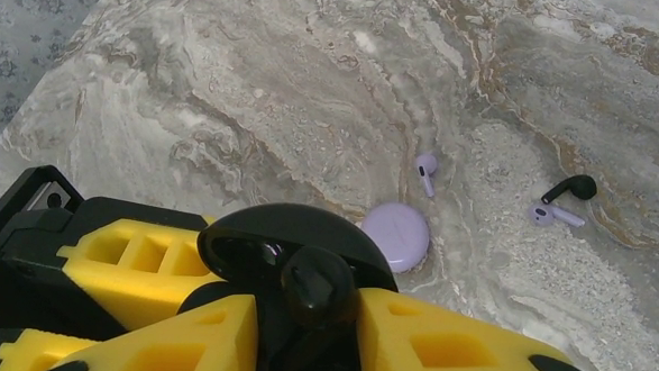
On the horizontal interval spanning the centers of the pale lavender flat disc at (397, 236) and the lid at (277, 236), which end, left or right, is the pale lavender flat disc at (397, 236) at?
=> right
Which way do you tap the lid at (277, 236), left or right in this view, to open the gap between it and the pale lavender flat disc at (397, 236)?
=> left
